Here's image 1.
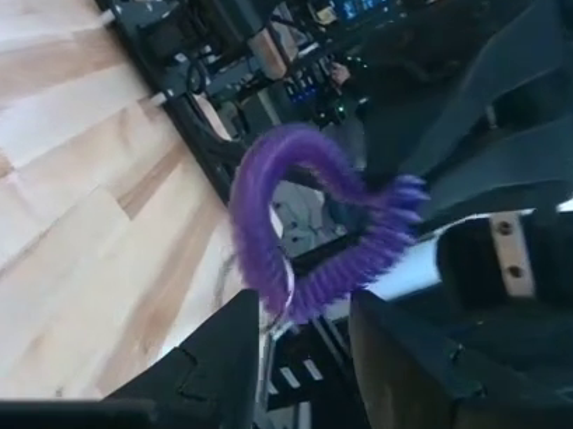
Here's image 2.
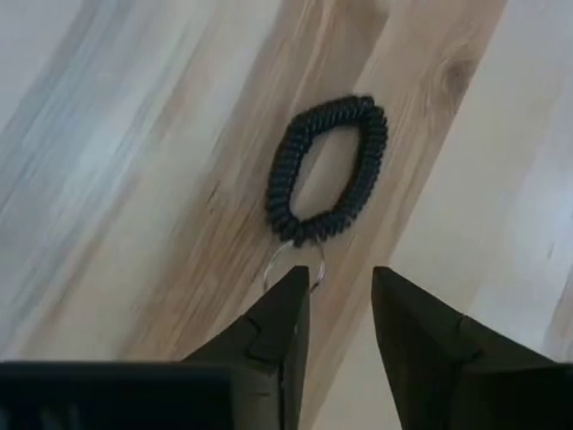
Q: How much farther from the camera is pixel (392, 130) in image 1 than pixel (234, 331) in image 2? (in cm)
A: 6.4 cm
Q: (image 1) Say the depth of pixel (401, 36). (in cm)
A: about 14.2 cm
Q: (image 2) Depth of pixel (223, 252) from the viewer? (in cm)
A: about 13.7 cm
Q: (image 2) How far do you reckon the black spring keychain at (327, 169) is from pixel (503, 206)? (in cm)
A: about 8.5 cm
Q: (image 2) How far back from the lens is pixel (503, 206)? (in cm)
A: about 16.7 cm
